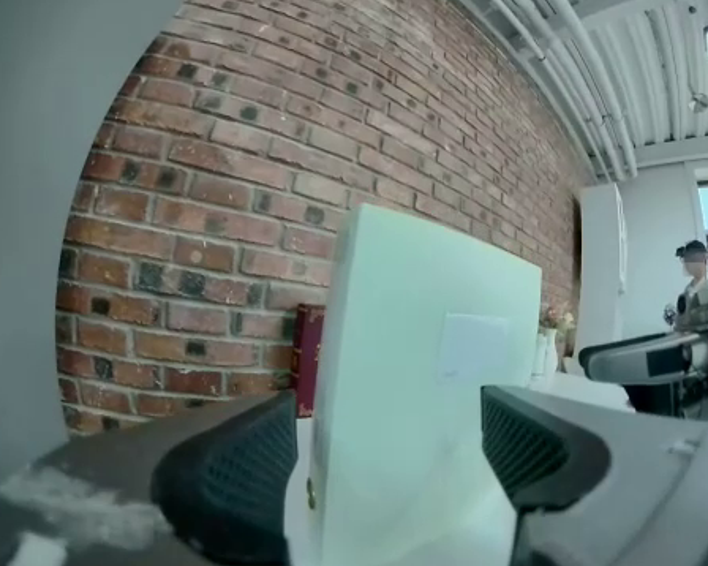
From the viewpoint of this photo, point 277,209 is 44.9 centimeters away.
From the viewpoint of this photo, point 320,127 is 46.9 centimeters away.
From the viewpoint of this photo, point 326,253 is 49.8 centimeters away.
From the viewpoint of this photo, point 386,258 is 14.9 centimeters away.
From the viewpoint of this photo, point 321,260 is 49.4 centimeters away.
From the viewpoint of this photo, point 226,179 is 40.4 centimeters away.
